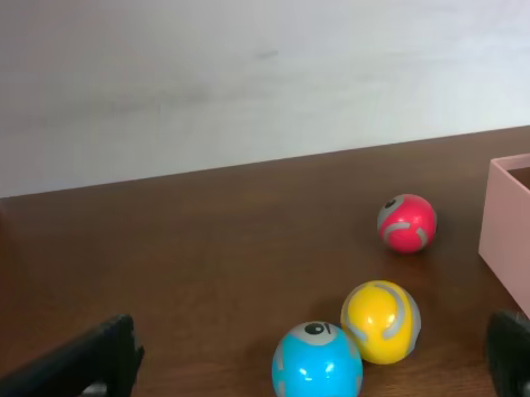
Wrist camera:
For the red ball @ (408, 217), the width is 55 millimetres.
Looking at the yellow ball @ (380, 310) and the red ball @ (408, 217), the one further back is the red ball.
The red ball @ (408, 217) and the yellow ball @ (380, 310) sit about 124 millimetres from each other.
